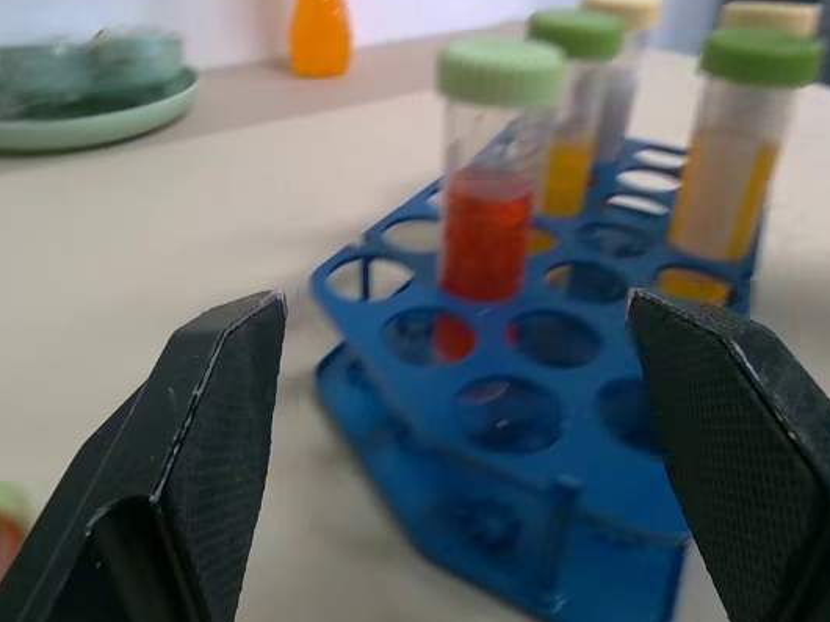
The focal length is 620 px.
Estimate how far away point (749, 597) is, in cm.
6.9
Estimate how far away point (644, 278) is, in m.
0.207
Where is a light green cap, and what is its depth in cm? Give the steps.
Position in the image: (589, 35)
Edges: (528, 29), (624, 38)
Apparent size = sqrt((624 - 528)^2 + (38 - 29)^2) = 96 px
True size: about 3.4 cm
Depth = focal length * true size / apparent size = 620 * 3.4 / 96 = 22.0 cm
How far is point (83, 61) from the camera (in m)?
0.433
